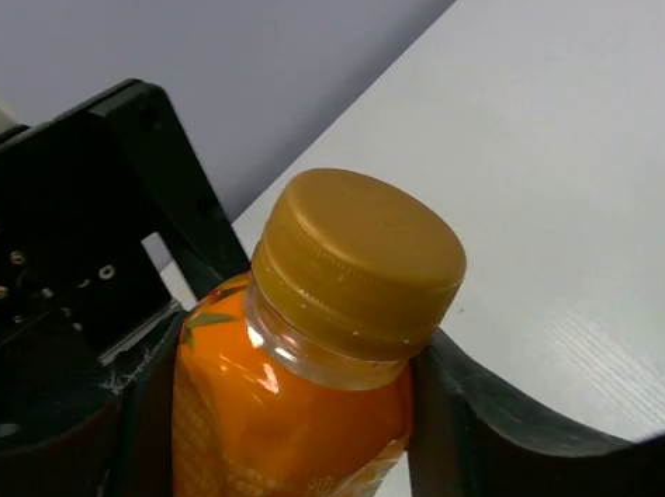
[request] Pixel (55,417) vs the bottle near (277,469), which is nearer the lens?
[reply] pixel (55,417)
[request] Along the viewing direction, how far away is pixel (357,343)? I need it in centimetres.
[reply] 10.2 centimetres
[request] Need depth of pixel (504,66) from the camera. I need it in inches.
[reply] 25.4 inches
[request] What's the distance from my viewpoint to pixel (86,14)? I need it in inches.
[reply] 25.3 inches
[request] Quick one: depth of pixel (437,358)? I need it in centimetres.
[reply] 10.3 centimetres
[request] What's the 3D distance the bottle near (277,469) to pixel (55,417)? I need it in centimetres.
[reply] 4.2 centimetres
